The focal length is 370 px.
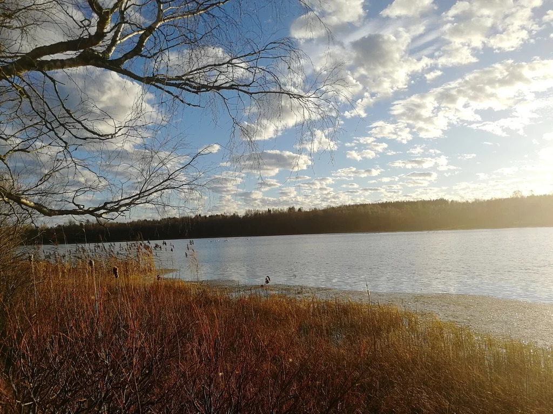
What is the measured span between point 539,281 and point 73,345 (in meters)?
17.0

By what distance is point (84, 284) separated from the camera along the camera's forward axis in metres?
5.52

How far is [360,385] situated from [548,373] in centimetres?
255

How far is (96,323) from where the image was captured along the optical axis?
8.33 feet

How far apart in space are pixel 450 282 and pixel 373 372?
11.7 meters

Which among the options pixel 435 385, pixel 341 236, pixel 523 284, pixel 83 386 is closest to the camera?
pixel 83 386

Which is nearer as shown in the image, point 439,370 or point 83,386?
point 83,386

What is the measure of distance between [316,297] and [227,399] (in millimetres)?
9040

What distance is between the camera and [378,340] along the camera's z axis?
6.57 metres

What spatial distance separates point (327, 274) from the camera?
61.5ft

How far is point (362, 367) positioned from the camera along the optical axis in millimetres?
4789

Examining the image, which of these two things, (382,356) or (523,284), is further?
(523,284)

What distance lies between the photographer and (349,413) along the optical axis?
3971 millimetres

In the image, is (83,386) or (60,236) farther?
(60,236)

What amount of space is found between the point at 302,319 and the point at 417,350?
2842 millimetres

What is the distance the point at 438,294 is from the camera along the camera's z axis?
41.5 ft

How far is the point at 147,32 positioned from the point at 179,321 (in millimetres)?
3066

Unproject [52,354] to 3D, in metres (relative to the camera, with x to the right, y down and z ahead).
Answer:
(-1.44, 0.95, 2.39)

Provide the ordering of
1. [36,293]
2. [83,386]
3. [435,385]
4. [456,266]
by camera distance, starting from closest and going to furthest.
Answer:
[83,386], [36,293], [435,385], [456,266]

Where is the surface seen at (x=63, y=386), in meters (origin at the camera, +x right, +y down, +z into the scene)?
(-1.24, 1.05, 2.17)

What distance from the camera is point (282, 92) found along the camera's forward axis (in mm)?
2830

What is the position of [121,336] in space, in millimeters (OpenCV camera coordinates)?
(-1131, 949, 2721)

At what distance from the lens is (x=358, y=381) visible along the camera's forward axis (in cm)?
430
